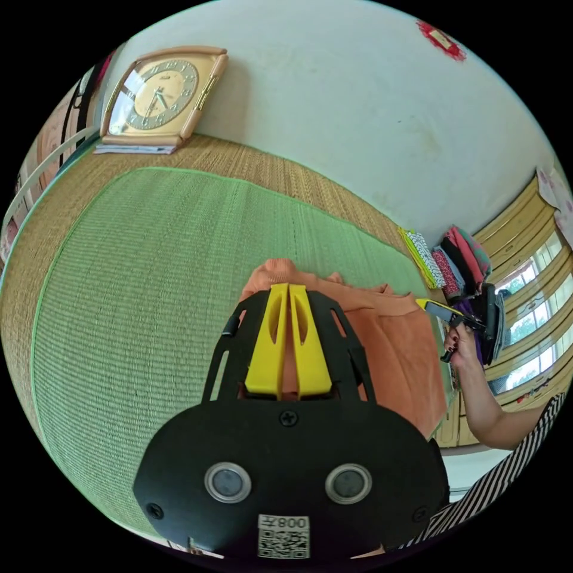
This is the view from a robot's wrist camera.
nearer to lens (the surface at <228, 194> / the surface at <416, 175>)	The surface at <228, 194>
farther item, the surface at <410, 184> vs the surface at <318, 351>	The surface at <410, 184>
deeper object, the surface at <202, 294> vs the surface at <422, 250>	The surface at <422, 250>
real distance the surface at <422, 250> to the surface at <202, 294>	1103 millimetres
estimated depth of the surface at <242, 418>	46 millimetres
